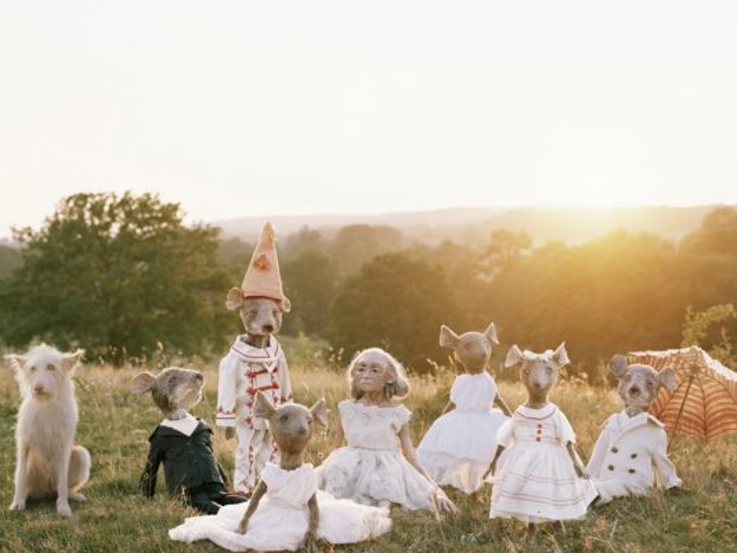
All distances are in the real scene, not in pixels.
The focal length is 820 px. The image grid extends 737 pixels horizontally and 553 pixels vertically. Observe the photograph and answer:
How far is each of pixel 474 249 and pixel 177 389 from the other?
5601cm

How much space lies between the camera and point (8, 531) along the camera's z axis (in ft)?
23.1

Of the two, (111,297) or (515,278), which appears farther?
(515,278)

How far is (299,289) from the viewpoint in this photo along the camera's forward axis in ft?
179

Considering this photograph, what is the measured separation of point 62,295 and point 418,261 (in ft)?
51.1

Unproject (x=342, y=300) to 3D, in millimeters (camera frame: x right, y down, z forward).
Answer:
(-1173, 1080, 36558)

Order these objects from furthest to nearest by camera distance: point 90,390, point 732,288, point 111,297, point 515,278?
point 515,278 → point 732,288 → point 111,297 → point 90,390

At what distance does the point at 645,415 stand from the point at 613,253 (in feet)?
111

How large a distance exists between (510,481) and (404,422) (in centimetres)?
153

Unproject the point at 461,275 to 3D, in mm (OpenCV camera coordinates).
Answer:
(6002, -43, 53151)

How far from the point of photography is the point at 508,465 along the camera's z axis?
6774 mm

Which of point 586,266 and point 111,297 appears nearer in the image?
point 111,297

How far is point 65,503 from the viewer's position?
7582mm

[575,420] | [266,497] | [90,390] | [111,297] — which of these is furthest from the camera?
[111,297]

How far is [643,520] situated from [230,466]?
460 centimetres

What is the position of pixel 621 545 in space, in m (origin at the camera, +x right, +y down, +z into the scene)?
(1.99, 2.11, 6.45)

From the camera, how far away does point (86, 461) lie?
8090 mm

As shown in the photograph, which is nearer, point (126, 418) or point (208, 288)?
point (126, 418)

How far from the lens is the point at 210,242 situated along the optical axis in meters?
34.1

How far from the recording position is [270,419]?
652 centimetres

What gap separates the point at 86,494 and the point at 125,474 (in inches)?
24.5

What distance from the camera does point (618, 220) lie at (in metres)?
64.6

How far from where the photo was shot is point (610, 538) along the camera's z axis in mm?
6344
